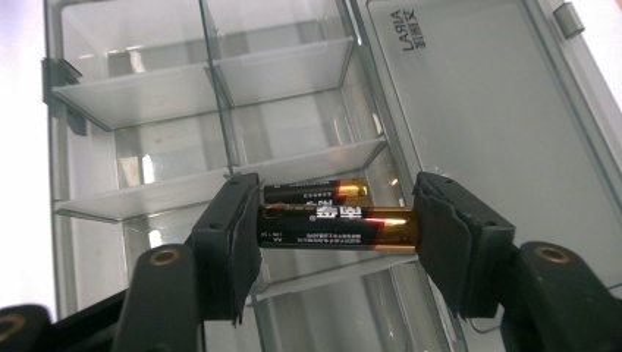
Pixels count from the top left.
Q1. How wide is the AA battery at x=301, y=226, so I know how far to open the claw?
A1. 1.1 cm

